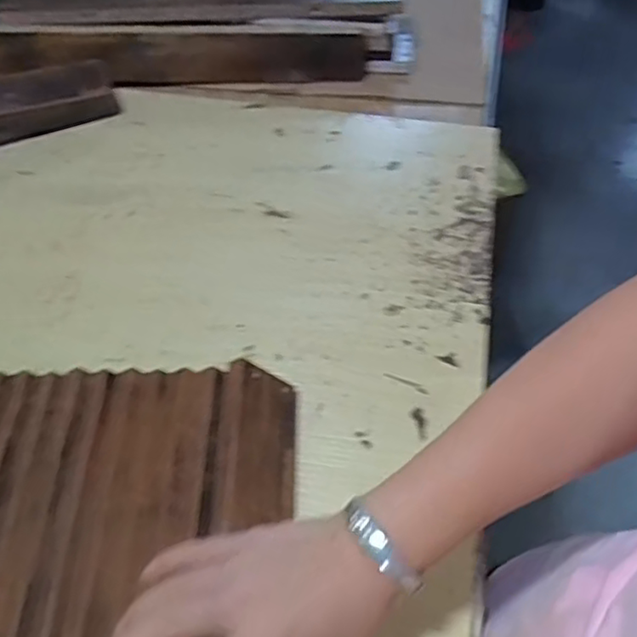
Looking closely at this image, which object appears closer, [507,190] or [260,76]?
[260,76]

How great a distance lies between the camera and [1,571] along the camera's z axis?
0.404 meters

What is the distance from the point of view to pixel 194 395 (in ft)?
1.536

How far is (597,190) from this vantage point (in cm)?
206.9

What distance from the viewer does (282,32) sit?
0.746m

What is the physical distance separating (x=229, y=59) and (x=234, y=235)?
10.40 inches

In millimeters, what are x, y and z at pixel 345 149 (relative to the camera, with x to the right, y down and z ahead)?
(29, -183, 699)

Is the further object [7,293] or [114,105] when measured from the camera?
[114,105]

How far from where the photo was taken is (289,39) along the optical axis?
2.465ft

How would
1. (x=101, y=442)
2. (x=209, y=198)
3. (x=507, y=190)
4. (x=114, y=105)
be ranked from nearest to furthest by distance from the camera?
1. (x=101, y=442)
2. (x=209, y=198)
3. (x=114, y=105)
4. (x=507, y=190)

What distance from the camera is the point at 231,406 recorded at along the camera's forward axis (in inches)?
18.35

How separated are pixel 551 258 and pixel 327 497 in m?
1.617

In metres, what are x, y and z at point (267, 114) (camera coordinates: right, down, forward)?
(-0.058, -0.232, 0.739)

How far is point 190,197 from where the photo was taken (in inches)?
26.16

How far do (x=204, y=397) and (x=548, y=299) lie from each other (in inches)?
60.77

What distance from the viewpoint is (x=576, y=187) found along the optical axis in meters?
2.054

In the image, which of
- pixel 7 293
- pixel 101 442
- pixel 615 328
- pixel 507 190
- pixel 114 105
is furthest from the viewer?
pixel 507 190

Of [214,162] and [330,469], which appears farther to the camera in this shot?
[214,162]

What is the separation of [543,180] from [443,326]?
166.3 cm

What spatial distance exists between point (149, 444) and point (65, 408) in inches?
2.72

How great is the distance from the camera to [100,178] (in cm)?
68.1

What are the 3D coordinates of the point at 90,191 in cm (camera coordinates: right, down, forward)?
(-23.3, -12.9, 66.8)

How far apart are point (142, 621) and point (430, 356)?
0.993 ft
